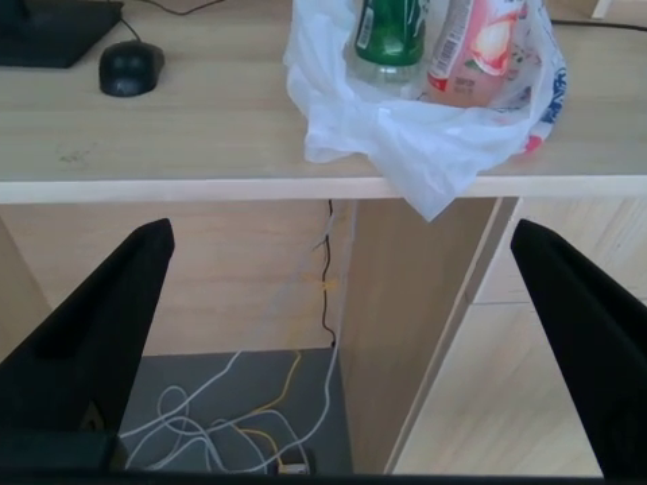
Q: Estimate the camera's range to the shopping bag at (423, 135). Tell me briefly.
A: Roughly 27.6 centimetres from the viewpoint.
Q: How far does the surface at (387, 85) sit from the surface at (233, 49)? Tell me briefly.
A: About 17.9 centimetres, straight-line.
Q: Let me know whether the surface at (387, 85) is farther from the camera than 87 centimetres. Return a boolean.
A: false
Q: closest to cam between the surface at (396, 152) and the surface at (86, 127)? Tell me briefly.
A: The surface at (396, 152) is in front.
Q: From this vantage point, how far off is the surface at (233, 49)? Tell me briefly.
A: About 47.8 centimetres from the camera.
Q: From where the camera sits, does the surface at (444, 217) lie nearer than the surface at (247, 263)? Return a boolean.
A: true
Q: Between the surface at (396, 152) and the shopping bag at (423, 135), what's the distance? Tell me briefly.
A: It comes to 2.0 centimetres.
